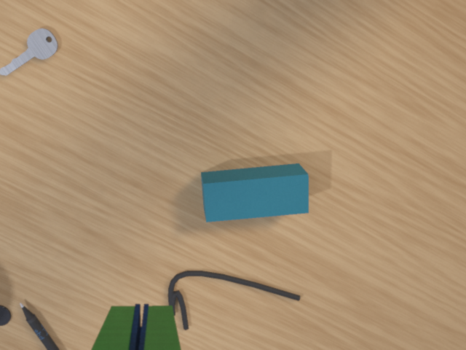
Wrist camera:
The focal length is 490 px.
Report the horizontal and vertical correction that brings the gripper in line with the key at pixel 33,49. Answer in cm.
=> Left: 8.5 centimetres / up: 6.1 centimetres.
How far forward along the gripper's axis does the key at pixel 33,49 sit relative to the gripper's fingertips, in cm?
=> Approx. 21.6 centimetres.
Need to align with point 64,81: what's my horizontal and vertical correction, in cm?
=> Left: 6.7 centimetres / up: 4.0 centimetres.
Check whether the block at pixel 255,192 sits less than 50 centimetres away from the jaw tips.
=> Yes.
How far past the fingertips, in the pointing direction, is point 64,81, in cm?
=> Approx. 22.0 centimetres.
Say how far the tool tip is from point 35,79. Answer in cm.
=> Approx. 24.0 centimetres.
